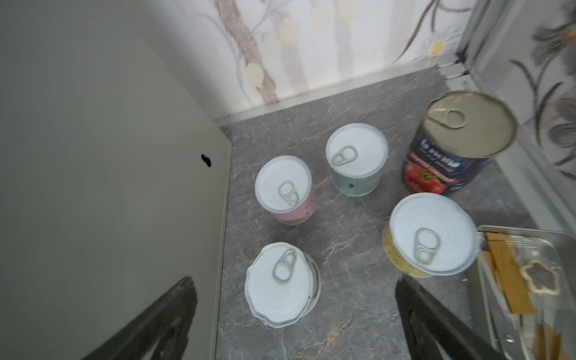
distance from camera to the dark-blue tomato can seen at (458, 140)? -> ~18.8 cm.
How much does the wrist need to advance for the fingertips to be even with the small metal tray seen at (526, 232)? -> ~10.5 cm.
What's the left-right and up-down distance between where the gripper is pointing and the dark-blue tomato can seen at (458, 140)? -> 15.2 cm to the right / 2.8 cm up.
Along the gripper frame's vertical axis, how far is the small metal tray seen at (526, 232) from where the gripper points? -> 6.6 cm down.
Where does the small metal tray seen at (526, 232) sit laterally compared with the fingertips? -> 25.2 cm to the right.
